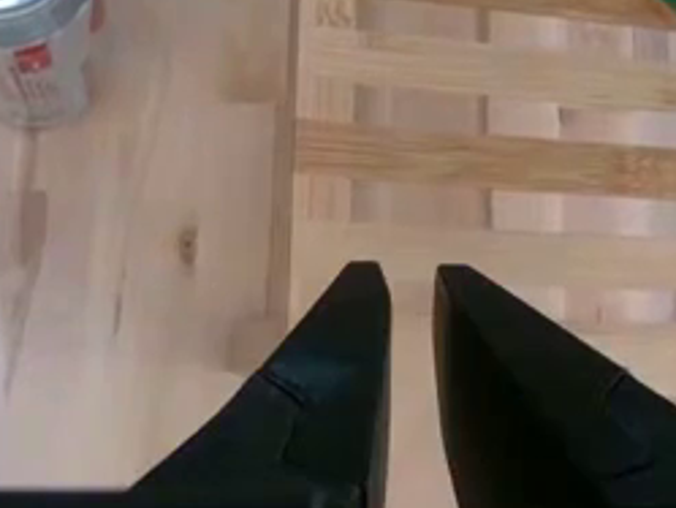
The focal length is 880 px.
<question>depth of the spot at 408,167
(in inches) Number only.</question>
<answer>9.5</answer>
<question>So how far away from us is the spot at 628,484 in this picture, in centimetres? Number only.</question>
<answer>6.0</answer>
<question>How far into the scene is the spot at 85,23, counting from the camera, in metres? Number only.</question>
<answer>0.294</answer>
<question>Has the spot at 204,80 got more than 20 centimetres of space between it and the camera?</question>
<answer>yes</answer>
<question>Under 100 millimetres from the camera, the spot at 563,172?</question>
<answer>no</answer>
